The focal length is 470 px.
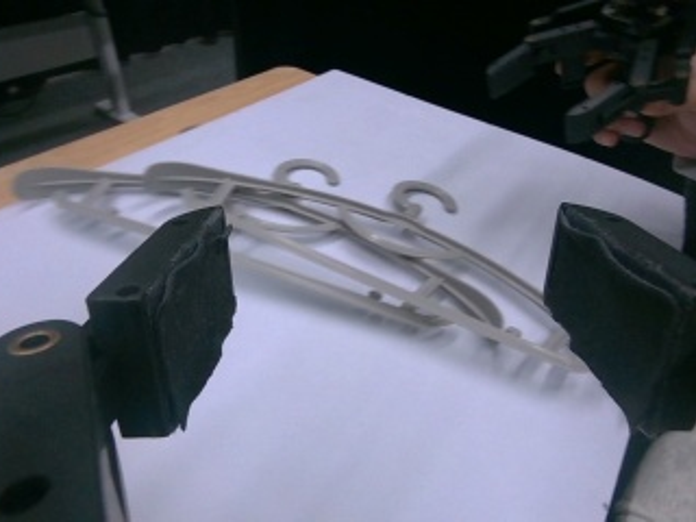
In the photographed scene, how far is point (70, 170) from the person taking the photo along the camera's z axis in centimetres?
42.2

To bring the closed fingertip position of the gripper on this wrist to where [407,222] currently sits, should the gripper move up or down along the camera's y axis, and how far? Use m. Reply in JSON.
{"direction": "up", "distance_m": 0.036}

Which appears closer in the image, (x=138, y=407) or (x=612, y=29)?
(x=138, y=407)

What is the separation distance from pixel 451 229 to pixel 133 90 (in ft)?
6.85

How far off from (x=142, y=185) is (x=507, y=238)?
13.51 inches

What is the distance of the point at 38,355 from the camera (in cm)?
6.9

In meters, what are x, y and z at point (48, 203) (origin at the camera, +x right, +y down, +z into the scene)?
(-0.265, -0.051, 0.423)

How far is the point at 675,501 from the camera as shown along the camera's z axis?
300 mm

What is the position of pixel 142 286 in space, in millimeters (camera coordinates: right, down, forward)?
(-32, 4, 74)

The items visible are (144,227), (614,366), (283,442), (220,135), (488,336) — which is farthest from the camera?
(220,135)

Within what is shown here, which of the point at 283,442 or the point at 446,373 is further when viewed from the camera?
the point at 446,373

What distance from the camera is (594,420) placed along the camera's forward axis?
30.2 centimetres

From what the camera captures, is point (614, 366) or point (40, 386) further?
point (614, 366)

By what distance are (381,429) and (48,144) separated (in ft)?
6.22

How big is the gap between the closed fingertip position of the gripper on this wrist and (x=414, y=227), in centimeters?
31.1

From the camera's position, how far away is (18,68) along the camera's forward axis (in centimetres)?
157.4

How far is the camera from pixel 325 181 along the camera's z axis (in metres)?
0.49

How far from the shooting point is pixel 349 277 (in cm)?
35.8

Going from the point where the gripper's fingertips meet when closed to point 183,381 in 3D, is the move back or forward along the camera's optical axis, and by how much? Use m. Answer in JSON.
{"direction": "back", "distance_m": 0.028}

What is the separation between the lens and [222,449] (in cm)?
27.2

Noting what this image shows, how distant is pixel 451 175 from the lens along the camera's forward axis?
0.51 meters

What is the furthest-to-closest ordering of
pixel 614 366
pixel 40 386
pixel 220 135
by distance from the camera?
pixel 220 135, pixel 614 366, pixel 40 386

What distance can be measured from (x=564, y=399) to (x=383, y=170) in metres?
0.29

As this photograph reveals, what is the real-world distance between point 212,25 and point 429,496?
2.43m

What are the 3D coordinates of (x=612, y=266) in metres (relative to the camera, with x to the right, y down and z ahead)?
(0.049, 0.001, 0.086)

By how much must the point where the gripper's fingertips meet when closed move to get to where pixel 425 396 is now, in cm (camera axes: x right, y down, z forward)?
(3.8, 8.7, 19.6)

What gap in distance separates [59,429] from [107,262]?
1.165 ft
